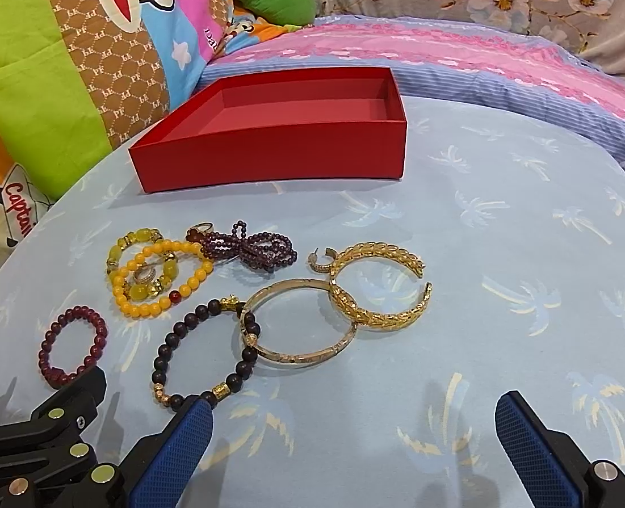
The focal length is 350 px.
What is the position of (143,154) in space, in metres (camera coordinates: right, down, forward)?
(-0.151, -0.092, 0.281)

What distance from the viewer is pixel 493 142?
13.17 inches

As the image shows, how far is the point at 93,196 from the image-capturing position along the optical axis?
33.4cm

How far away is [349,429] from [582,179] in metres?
0.332

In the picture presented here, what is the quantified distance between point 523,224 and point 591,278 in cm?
6.7

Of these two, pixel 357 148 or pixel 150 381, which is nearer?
pixel 150 381

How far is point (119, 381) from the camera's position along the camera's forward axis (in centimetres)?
16.5

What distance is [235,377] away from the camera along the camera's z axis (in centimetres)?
15.7

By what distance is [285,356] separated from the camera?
0.161 metres

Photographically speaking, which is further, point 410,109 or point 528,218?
point 410,109

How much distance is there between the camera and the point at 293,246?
22.9cm

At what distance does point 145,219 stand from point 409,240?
0.215 metres

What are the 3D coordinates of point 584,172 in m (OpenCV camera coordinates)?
(0.287, -0.101, 0.289)

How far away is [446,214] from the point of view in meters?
0.240

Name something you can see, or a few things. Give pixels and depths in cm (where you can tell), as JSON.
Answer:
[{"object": "gold bangle", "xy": [296, 360]}, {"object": "dark red bead bracelet", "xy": [97, 326]}, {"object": "light blue palm-print cloth", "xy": [550, 260], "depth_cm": 19.7}, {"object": "gold cuff", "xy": [378, 319], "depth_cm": 17.4}]

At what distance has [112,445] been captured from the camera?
13.6 centimetres

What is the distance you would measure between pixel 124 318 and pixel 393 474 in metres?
0.180
